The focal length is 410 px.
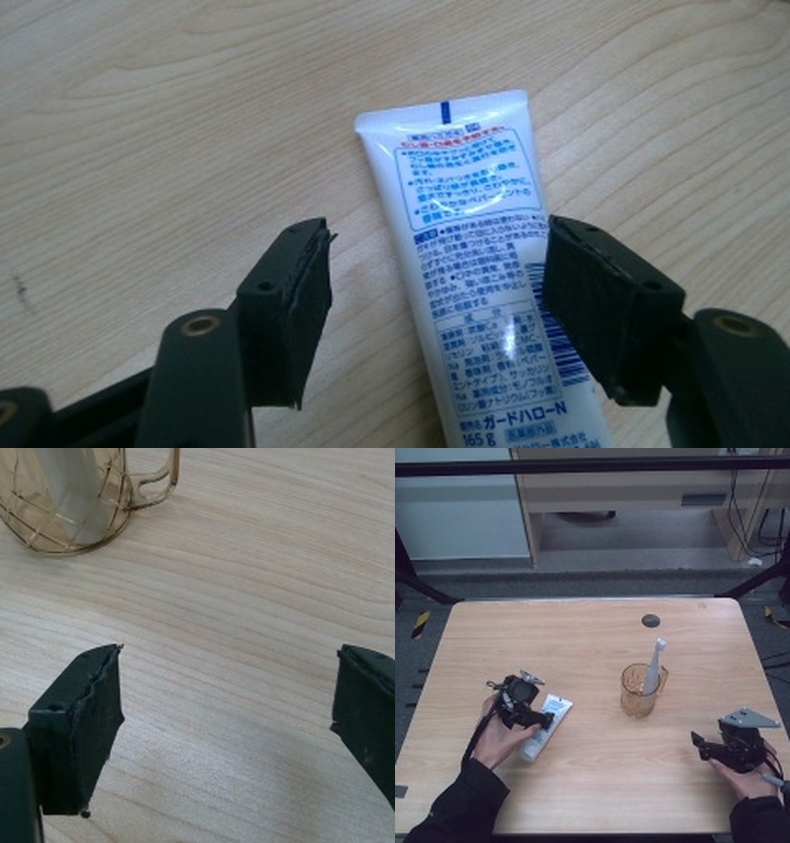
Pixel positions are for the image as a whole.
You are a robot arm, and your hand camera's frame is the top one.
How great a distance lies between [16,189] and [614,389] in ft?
0.655

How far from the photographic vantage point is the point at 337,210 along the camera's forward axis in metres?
0.144

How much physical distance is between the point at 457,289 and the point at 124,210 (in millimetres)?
123

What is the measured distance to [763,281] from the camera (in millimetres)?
135

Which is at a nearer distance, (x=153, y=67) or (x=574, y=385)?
(x=574, y=385)

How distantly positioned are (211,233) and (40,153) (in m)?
0.076

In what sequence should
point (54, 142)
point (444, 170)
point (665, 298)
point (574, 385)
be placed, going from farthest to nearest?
point (54, 142)
point (444, 170)
point (574, 385)
point (665, 298)

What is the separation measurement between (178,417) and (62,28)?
191mm

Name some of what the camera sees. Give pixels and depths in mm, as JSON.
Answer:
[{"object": "toothpaste tube", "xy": [475, 260], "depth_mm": 110}]

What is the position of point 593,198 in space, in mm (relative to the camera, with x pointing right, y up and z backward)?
(70, 9, -143)

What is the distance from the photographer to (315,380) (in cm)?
13.0

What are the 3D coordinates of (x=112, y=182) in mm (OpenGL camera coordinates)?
(-105, 16, -149)

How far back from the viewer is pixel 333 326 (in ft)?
0.441

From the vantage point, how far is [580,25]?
0.161 m

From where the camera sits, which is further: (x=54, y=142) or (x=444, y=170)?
(x=54, y=142)

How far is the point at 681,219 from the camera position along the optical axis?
141 mm

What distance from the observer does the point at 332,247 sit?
5.54 inches

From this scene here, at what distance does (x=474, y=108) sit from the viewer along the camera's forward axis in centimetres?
14.2
